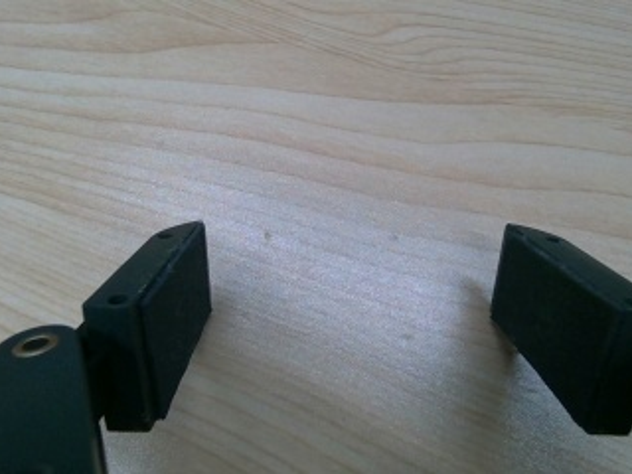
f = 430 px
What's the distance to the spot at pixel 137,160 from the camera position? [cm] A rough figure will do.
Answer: roughly 17 centimeters
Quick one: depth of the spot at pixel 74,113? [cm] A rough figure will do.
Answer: roughly 18 centimeters
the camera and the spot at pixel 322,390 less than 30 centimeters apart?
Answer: yes
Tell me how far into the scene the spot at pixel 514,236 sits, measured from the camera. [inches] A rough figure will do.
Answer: roughly 4 inches
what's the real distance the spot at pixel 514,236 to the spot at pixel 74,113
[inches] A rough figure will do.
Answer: roughly 7 inches
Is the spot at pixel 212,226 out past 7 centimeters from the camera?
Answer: yes
